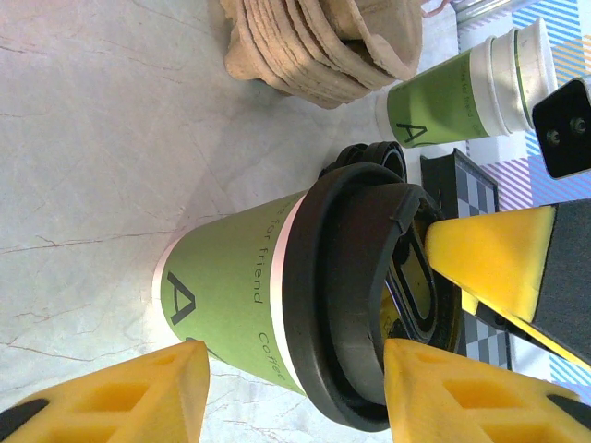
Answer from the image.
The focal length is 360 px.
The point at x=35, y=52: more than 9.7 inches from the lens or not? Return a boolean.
False
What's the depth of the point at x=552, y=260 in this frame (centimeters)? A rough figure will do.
10 centimeters, roughly.
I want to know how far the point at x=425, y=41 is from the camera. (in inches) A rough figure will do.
The depth is 20 inches.
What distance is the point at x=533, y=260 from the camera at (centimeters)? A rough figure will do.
Close to 10 centimeters.
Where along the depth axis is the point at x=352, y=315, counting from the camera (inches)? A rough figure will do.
I'd estimate 4 inches.
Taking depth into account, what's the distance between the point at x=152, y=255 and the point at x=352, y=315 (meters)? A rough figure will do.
About 0.12 meters apart.
